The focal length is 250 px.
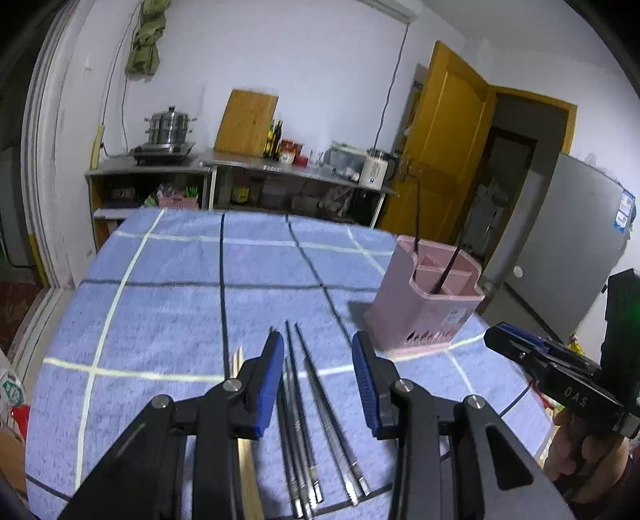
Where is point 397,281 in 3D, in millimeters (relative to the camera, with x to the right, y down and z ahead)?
(108, 9, 313)

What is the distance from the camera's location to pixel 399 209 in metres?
1.639

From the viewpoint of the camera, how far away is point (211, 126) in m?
1.264

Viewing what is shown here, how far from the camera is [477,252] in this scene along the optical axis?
3403 mm

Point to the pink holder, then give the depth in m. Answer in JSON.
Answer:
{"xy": [426, 308], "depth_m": 0.277}

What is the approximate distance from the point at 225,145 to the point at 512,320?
1.909 metres

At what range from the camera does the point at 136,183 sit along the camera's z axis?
1.034 m

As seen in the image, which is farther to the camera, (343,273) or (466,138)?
(466,138)

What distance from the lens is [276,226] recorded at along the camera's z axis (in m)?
0.574

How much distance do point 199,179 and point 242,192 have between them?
1.268ft

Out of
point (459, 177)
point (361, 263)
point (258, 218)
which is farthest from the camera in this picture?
point (459, 177)

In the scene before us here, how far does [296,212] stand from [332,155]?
46.6 cm

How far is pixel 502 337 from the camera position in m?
0.143

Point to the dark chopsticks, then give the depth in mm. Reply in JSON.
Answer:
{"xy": [321, 404], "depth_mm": 237}

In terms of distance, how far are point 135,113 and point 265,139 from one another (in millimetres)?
946

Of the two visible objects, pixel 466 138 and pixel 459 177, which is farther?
pixel 459 177

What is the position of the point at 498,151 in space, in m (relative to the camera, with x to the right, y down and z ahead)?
(2.612, -1.775, 2.463)

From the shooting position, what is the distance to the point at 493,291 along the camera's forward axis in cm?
235.5

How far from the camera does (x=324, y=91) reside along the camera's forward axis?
1334 millimetres
